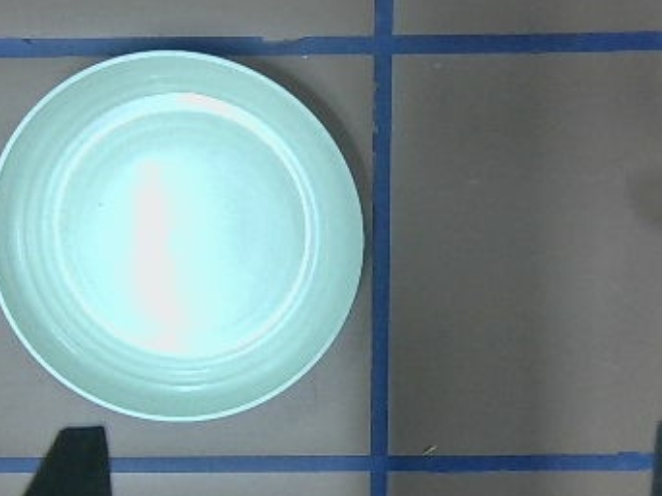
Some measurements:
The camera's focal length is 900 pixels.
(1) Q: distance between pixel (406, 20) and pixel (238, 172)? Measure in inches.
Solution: Straight line: 5 inches.
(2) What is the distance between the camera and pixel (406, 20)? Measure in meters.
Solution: 0.47 meters or so.
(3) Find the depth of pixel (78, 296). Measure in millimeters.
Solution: About 495 millimeters.
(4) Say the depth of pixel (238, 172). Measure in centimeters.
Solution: About 48 centimeters.
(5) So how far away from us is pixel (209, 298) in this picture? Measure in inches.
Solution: Pixel (209, 298) sits about 20 inches away.
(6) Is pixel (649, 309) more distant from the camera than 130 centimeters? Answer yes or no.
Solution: No
